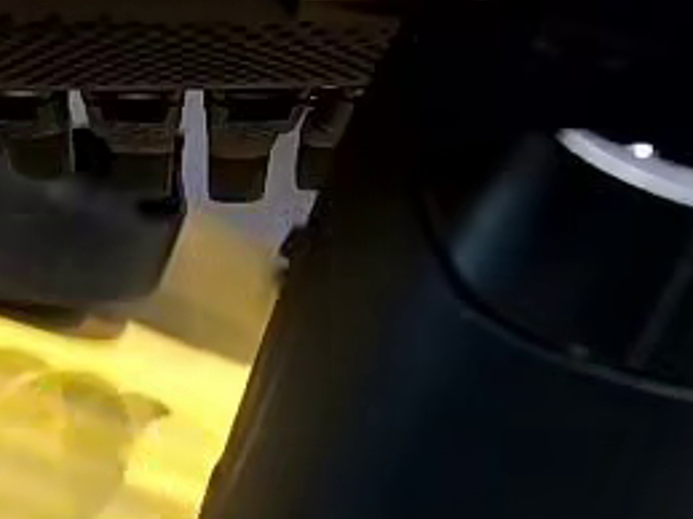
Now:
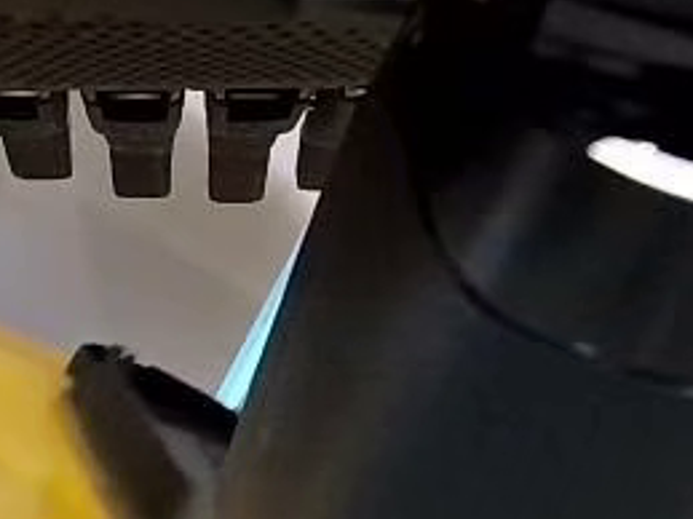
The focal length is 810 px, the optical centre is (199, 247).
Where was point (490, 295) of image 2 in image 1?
on the gripper
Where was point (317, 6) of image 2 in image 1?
on the gripper
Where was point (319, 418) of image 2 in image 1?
on the gripper
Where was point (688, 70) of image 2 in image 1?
on the gripper
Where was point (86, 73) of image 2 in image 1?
on the gripper
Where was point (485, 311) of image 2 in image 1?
on the gripper
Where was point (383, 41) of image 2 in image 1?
on the gripper
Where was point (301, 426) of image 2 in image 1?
on the gripper
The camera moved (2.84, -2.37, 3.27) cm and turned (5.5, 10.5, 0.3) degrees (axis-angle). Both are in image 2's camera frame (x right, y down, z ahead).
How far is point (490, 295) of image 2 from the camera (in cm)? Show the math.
Match in image 1: it moves with the camera, so can't triangulate
Depth ≈ 6.1 cm
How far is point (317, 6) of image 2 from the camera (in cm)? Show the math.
Match in image 1: it moves with the camera, so can't triangulate
Depth ≈ 6.6 cm
